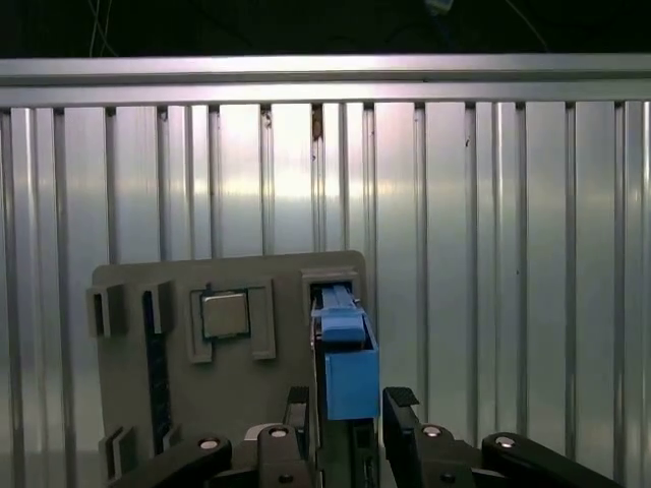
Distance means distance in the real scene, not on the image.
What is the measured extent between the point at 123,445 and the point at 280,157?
24.3 cm

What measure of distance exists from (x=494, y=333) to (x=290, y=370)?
164 millimetres

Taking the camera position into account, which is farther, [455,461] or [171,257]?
[171,257]

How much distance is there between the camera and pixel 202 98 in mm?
310

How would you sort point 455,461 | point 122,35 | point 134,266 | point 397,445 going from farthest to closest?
point 122,35, point 134,266, point 397,445, point 455,461

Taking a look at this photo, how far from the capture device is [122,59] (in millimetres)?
307

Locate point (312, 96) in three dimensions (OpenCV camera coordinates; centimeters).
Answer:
(-0.8, -11.8, 31.1)

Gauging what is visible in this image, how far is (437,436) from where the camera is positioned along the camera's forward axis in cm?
10.9

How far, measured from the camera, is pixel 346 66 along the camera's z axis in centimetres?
31.0

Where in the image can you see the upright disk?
(342, 329)

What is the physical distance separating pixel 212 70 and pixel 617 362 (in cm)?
39.7

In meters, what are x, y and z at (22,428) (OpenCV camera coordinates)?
(-0.237, 0.142, 0.315)

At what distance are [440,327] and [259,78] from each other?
0.793 ft

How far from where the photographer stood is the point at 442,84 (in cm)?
31.3

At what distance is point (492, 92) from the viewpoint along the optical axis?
313 mm

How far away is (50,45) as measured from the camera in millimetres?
1109

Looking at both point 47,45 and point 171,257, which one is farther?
point 47,45

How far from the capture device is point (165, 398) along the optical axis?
300mm
